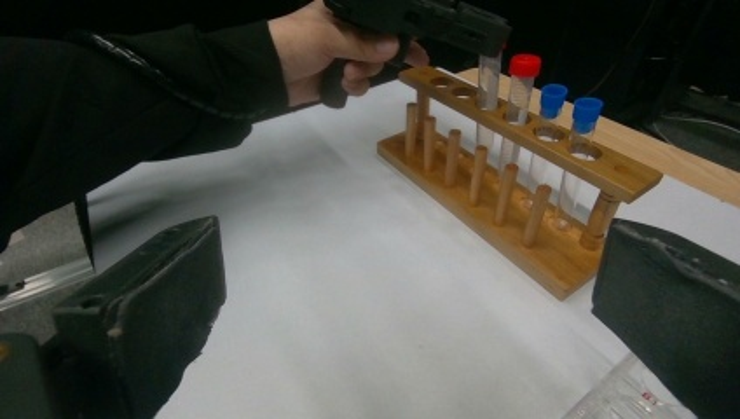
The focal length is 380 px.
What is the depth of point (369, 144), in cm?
44.4
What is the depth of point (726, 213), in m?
0.33
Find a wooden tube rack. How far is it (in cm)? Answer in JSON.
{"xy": [555, 254], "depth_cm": 28.8}
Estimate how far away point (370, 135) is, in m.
0.46
